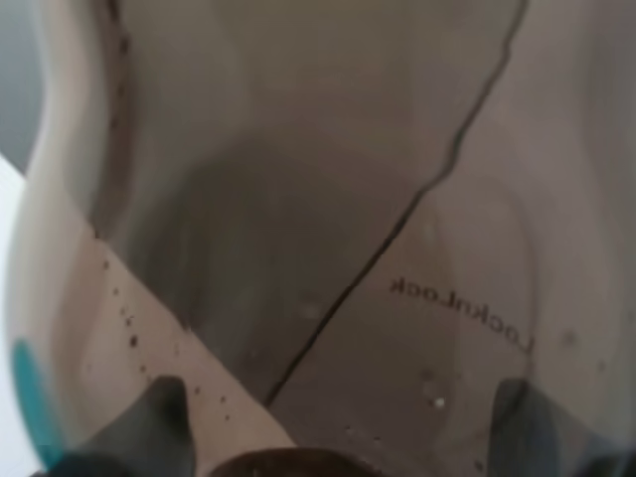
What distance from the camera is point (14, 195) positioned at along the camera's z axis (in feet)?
1.17

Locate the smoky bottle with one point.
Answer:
(318, 199)

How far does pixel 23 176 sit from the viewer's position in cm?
36.8
